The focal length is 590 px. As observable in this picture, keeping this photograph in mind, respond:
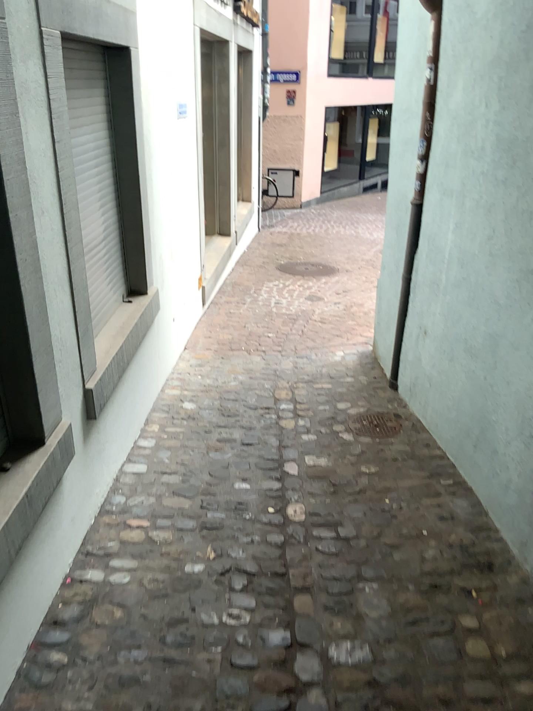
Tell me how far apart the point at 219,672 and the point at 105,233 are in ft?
6.15

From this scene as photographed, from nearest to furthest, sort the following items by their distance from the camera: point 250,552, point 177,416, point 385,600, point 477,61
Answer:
point 385,600 < point 250,552 < point 477,61 < point 177,416

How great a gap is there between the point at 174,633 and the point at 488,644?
97 cm

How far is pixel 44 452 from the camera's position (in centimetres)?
178

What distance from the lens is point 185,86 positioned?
326 centimetres

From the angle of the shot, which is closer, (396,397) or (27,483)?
(27,483)

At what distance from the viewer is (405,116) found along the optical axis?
308 cm

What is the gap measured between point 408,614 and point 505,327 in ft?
3.60

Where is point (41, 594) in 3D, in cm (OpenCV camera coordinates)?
(-70, 77, 185)

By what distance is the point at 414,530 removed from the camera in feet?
7.64

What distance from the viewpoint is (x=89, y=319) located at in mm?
2256

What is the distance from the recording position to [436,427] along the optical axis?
296 cm

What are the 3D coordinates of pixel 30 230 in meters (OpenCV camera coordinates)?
(-0.63, -0.32, 1.59)

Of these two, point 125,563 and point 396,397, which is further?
point 396,397

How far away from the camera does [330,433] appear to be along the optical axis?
3139mm

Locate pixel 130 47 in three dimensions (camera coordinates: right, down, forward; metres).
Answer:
(-0.61, -1.37, 2.69)

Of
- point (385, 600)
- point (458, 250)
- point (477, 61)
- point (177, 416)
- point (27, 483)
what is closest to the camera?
point (27, 483)

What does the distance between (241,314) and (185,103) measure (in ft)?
6.67

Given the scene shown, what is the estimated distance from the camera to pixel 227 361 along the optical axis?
4090 mm

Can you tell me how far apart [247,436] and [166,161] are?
1.54 m

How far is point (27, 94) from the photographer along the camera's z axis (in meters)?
1.59

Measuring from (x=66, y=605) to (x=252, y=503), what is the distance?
0.86 metres
